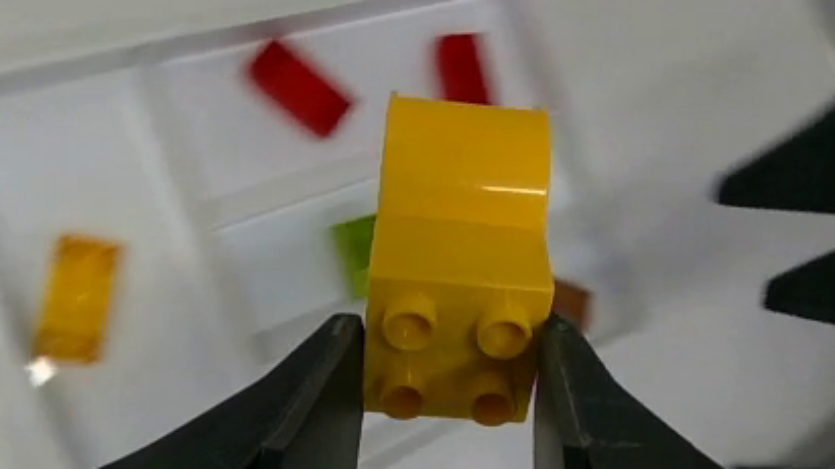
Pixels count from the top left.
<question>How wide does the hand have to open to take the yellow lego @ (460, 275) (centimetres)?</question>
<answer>3 centimetres</answer>
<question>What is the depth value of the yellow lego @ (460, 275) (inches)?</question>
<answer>5 inches</answer>
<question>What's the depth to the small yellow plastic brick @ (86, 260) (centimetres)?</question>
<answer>42 centimetres</answer>
